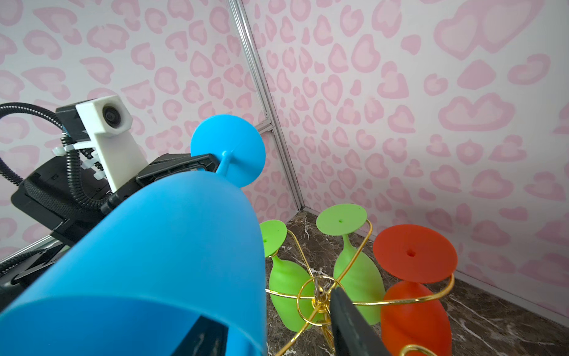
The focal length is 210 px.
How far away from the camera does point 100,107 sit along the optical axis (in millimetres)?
182

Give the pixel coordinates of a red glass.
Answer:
(413, 315)

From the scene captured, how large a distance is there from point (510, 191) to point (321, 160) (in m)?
0.463

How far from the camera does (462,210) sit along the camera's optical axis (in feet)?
1.544

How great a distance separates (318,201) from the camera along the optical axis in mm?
888

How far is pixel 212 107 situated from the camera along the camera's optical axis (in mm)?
708

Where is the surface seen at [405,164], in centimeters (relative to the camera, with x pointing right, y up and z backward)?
(30.0, 3.1, -52.3)

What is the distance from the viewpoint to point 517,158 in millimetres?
367

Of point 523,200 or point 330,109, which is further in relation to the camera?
point 330,109

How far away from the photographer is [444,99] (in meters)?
0.408

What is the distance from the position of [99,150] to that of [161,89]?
52.6cm

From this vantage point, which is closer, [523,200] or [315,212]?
[523,200]

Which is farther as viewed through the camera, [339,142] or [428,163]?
[339,142]

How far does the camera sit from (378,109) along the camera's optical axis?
515 mm

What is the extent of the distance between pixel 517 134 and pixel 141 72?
85.2cm

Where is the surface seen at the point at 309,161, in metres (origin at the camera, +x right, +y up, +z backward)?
(0.097, 0.058, -0.811)

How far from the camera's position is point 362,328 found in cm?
6.8

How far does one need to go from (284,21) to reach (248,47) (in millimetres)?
178
